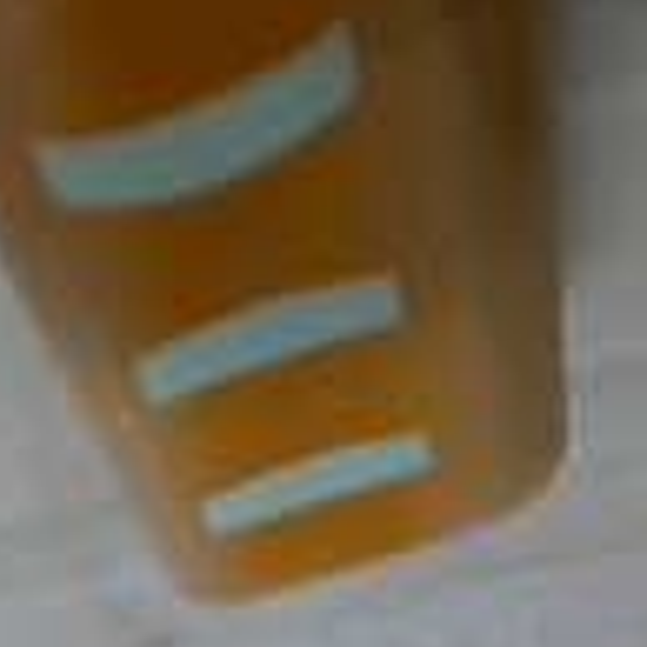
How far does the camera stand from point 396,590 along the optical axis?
135 mm

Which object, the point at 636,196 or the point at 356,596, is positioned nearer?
the point at 636,196

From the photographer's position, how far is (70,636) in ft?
0.443

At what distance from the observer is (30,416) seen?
106mm

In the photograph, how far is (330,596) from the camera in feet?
0.443

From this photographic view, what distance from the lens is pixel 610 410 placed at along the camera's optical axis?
11.4cm

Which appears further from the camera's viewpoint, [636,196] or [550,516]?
[550,516]

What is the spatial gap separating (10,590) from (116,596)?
0.053ft

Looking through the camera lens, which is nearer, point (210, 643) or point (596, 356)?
point (596, 356)

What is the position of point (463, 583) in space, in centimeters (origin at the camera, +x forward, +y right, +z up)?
(13.6, 2.2, -3.1)

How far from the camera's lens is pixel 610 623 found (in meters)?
0.147

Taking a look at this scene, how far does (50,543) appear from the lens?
121mm

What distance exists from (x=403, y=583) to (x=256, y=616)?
2.4 cm

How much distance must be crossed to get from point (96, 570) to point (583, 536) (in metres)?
0.075

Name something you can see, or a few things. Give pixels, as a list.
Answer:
- toast [290, 230]

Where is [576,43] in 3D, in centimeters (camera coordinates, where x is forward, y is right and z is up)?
(8.2, 2.5, 2.0)

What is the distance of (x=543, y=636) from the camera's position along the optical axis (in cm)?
14.7
